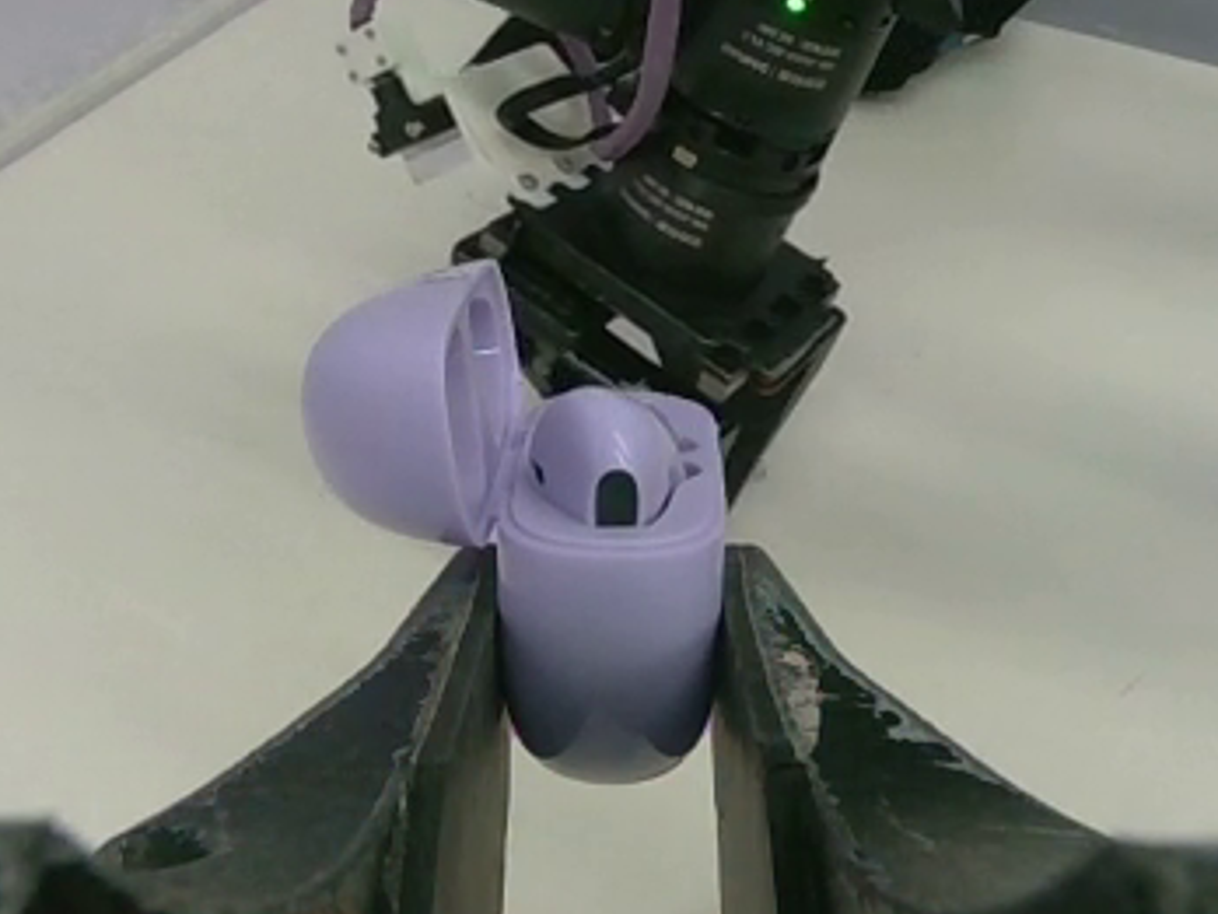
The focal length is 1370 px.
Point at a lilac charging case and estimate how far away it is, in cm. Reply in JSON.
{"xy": [593, 488], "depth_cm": 11.6}
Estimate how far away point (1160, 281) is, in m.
0.575
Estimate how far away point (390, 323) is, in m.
0.121
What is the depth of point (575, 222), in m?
0.412
